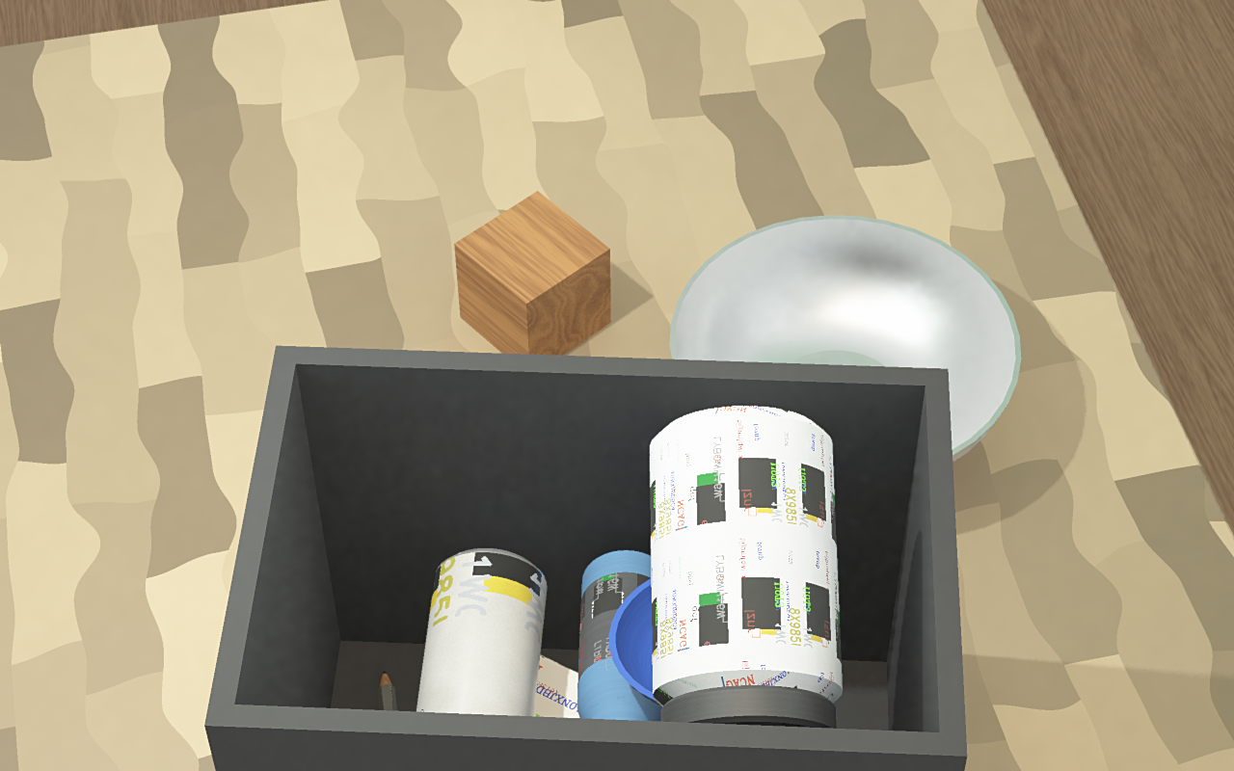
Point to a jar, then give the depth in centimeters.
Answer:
(744, 570), 99.2 centimeters

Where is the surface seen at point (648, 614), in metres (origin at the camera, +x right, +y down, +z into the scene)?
(0.014, 0.105, 1.114)

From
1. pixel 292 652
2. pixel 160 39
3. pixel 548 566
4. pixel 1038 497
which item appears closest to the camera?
pixel 292 652

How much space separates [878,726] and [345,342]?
38.5 cm

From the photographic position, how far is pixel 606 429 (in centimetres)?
110.9

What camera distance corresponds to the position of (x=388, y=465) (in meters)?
1.138

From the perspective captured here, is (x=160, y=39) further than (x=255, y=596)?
Yes

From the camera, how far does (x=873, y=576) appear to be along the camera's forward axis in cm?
118.5

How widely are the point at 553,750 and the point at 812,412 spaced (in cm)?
21.6

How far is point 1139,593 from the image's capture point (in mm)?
1270

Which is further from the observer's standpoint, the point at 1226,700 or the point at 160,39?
the point at 160,39

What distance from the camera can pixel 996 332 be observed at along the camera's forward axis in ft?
4.376

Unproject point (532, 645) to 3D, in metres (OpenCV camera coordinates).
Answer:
(-0.039, 0.119, 1.114)

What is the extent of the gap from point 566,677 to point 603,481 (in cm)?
9.5

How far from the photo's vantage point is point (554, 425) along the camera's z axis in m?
1.109

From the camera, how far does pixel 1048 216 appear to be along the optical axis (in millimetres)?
1448

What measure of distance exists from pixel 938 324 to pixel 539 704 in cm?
36.4

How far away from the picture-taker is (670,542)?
101.3 centimetres
